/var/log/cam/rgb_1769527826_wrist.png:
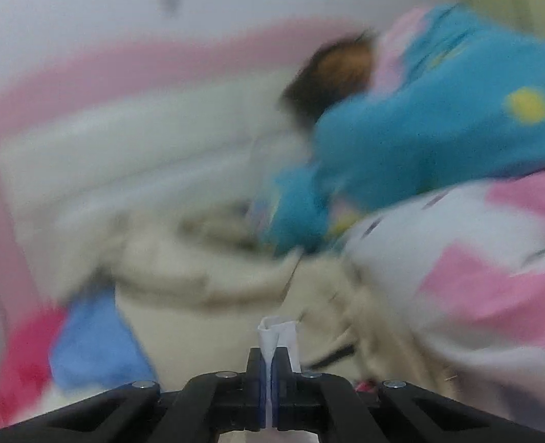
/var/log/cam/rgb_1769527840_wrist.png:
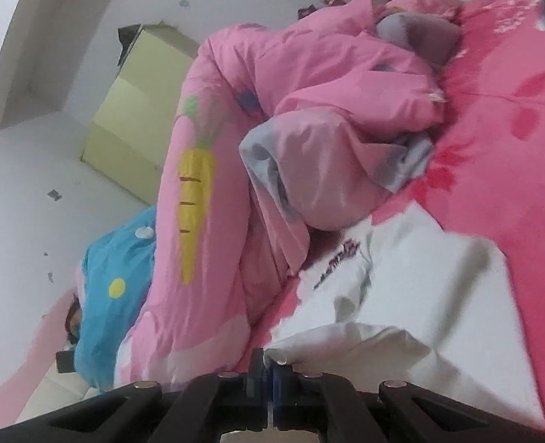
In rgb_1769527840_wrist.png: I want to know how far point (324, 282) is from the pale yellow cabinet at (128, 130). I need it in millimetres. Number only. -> 2144
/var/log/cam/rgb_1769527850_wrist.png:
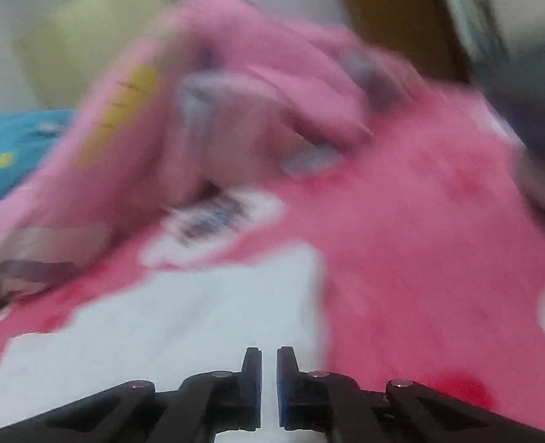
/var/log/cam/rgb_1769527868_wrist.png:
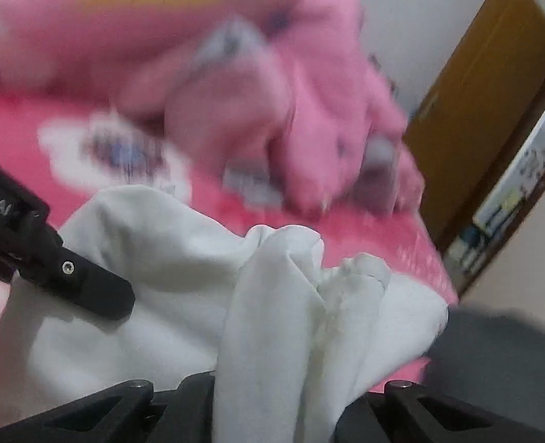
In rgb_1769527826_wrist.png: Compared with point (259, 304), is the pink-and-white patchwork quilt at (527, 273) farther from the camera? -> no
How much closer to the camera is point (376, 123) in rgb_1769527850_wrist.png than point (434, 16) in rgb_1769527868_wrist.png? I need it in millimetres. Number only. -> 1250
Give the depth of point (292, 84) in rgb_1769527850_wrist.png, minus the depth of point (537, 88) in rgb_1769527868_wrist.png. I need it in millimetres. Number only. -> -1440
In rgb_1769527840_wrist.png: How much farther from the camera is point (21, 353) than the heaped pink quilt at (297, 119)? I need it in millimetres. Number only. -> 815
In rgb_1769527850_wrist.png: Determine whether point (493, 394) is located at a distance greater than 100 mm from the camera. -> yes
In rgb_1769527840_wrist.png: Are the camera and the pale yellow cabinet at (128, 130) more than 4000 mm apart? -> no
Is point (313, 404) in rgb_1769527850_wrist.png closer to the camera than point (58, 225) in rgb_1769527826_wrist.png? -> yes
